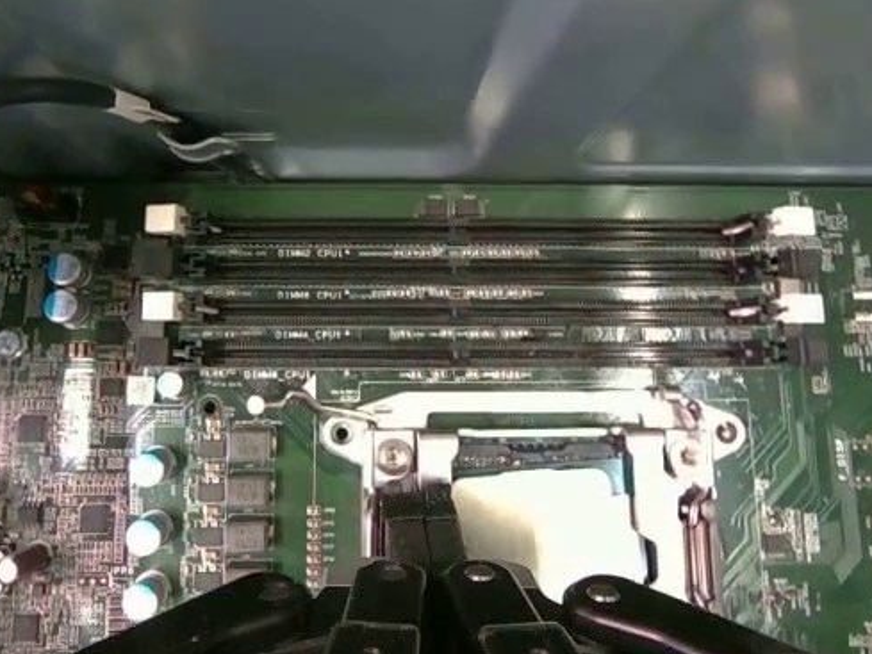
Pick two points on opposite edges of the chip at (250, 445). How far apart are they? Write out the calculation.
Physical size: about 1.0 cm
Edges: (229, 445), (273, 445)
Size in pixels = 273 - 229 = 44 px
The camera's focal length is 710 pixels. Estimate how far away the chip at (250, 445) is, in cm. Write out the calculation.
Distance from the camera = focal length * physical size / size in pixels = 710 * 1.0 / 44 = 16.1 cm
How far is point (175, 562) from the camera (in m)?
0.166
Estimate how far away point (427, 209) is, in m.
0.180
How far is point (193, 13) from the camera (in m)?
0.108
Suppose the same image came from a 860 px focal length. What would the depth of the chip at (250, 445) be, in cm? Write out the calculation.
Distance from the camera = focal length * physical size / size in pixels = 860 * 1.0 / 44 = 19.5 cm
